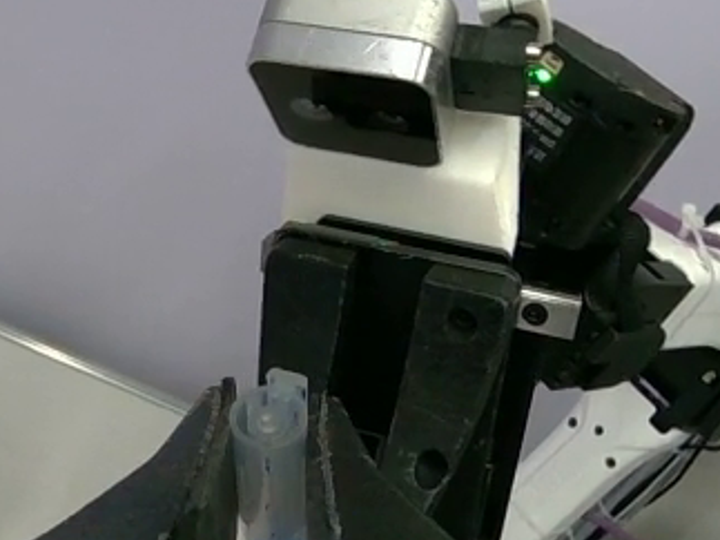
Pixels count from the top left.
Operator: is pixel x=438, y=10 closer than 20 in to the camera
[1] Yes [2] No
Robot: [1] Yes
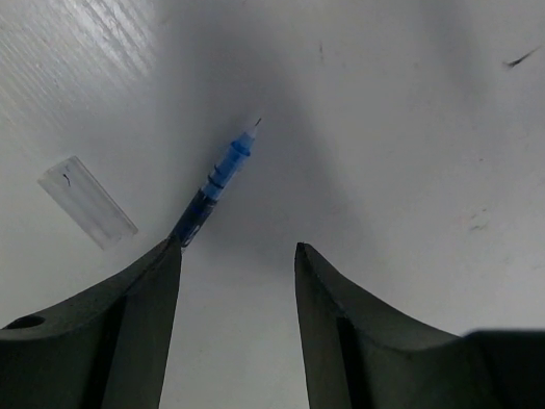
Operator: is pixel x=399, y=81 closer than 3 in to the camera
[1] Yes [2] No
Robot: [2] No
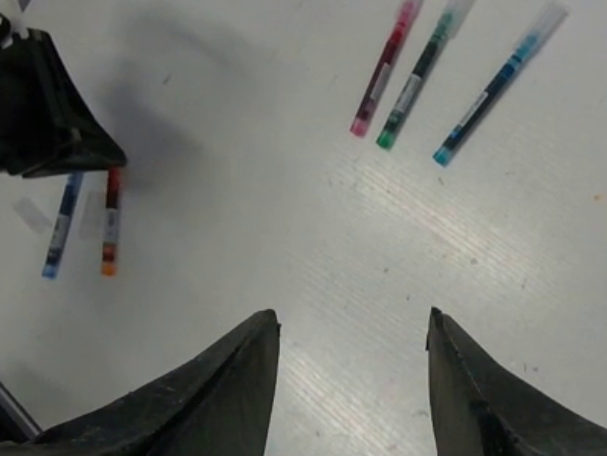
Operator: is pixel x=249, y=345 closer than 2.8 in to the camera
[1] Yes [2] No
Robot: [2] No
